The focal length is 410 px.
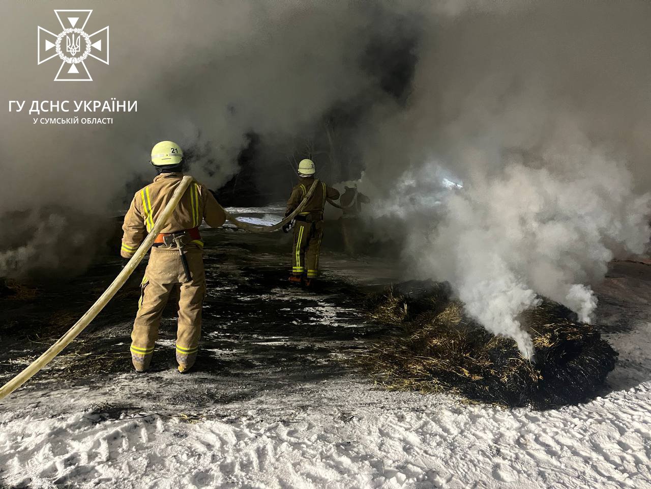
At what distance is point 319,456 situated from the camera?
2.44 metres

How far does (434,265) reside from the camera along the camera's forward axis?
6723 mm

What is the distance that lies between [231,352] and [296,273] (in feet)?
8.79

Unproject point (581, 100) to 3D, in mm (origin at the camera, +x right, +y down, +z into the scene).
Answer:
(2874, -1618, 4633)

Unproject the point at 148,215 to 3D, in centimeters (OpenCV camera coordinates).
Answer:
(-143, -23, 334)

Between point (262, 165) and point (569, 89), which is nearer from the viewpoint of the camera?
point (569, 89)

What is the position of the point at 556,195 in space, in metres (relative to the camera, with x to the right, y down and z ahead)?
(2.47, -0.53, 4.42)

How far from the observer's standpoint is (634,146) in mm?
4652

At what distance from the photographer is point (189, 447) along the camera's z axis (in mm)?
2479

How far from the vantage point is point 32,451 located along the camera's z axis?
92.9 inches

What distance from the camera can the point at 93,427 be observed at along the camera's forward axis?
2.61 m

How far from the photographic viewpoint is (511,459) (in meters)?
2.51

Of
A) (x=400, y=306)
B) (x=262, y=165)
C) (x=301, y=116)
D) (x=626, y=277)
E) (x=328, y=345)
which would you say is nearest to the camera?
(x=328, y=345)

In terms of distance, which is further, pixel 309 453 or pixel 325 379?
pixel 325 379

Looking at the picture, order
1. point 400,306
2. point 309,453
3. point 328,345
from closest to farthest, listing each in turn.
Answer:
point 309,453 < point 328,345 < point 400,306

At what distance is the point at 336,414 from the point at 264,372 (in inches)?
34.5

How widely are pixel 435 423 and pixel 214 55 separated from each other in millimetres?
6413

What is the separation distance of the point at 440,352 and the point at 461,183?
9.80 feet

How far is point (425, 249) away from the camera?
310 inches

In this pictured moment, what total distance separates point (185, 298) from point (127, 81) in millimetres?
4325

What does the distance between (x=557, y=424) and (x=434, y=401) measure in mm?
845

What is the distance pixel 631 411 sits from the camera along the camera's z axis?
123 inches

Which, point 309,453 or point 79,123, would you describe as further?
point 79,123
